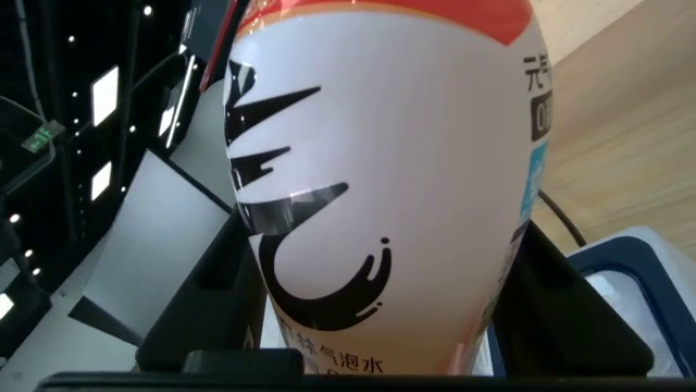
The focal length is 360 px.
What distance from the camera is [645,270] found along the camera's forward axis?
0.501 ft

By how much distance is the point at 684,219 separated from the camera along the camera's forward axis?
215 mm

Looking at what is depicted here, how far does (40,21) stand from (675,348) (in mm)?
3502

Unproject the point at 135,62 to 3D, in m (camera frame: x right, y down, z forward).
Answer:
(-2.007, -1.276, 3.450)

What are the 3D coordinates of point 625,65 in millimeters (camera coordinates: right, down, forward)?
(261, -119, 328)

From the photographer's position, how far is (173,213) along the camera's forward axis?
0.668 m

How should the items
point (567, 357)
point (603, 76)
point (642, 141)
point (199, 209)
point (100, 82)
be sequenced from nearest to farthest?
1. point (567, 357)
2. point (642, 141)
3. point (603, 76)
4. point (199, 209)
5. point (100, 82)

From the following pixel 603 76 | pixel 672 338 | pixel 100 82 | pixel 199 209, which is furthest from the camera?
pixel 100 82

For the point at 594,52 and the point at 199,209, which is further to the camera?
the point at 199,209

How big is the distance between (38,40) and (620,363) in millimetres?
3527

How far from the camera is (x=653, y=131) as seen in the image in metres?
0.269

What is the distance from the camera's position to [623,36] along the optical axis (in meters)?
0.351

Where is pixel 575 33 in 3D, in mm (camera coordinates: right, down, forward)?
(241, -168, 369)

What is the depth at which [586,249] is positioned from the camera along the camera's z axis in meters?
0.179

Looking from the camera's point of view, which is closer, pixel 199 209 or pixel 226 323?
pixel 226 323

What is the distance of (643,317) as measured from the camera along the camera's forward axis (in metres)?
0.147

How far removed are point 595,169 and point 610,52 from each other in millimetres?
146

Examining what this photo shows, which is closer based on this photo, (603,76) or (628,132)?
(628,132)

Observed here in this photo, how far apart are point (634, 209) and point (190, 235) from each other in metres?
0.680

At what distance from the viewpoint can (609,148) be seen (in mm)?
295

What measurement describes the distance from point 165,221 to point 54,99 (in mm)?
3093

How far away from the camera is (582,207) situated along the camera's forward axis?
28.7 cm

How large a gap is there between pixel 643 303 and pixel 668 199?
0.126 m
